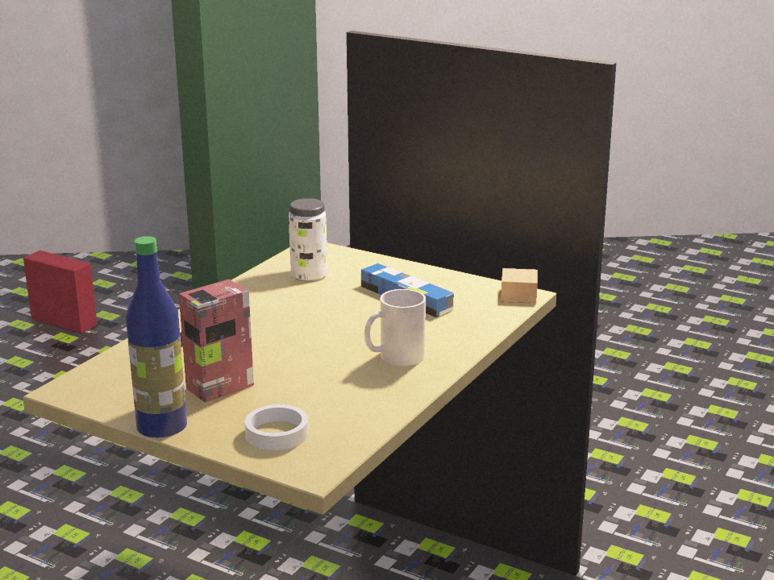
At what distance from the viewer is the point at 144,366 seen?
1.764 metres

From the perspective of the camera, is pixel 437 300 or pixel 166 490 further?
pixel 166 490

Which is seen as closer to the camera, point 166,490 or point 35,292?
point 166,490

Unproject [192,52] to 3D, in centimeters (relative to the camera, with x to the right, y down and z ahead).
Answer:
(-59.7, -72.7, 372.7)

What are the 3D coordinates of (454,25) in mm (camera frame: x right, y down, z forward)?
(238, -936, 4298)

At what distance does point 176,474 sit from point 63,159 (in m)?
1.697

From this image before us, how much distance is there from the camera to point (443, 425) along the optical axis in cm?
278.8

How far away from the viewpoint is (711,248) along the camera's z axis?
179.43 inches

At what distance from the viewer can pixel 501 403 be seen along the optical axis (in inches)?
105.57

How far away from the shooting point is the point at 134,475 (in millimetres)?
3134

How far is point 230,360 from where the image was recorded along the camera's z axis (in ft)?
6.275

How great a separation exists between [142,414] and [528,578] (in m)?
1.246

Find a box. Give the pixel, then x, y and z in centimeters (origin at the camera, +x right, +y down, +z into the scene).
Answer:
[519,285], at (24.4, -0.8, 223.6)

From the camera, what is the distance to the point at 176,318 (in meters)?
1.763

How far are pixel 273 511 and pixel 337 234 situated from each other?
69.88 inches

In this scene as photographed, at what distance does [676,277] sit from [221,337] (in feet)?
8.993

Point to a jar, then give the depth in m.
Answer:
[308,239], 2.305 m

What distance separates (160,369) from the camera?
5.798ft

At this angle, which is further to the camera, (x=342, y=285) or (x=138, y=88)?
(x=138, y=88)
